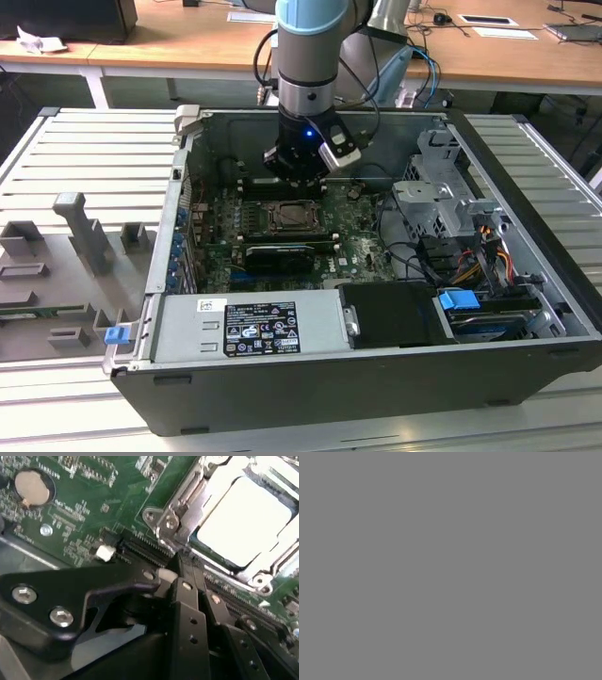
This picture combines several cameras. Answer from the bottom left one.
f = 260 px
When the surface at column 131, row 530 and the closed windowed metal cover at column 217, row 466 are compared by distance to the camera, the closer is the closed windowed metal cover at column 217, row 466.
The photo places the pale silvery square cpu at column 243, row 518 at a depth of 14.4 cm.
The closed windowed metal cover at column 217, row 466 lies at a distance from the silvery-framed square socket at column 256, row 507 of about 3.1 cm.
The green board at column 90, row 492 has a depth from the camera of 15.8 cm.
Looking at the surface at column 263, row 679 and the silvery-framed square socket at column 256, row 507, the camera sits closer to the surface at column 263, row 679.
The vector from the surface at column 83, row 569 to the green board at column 90, row 492 has a length of 7.8 cm.
